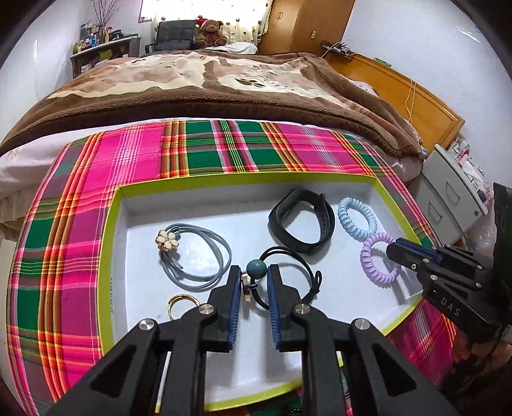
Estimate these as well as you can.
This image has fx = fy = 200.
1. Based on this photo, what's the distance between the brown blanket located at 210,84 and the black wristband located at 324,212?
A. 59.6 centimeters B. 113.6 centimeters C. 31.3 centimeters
A
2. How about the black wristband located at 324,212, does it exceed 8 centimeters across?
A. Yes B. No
B
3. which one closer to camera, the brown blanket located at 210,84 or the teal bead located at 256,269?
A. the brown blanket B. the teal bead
B
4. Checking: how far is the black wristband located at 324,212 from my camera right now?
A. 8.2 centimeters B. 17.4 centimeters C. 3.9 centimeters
B
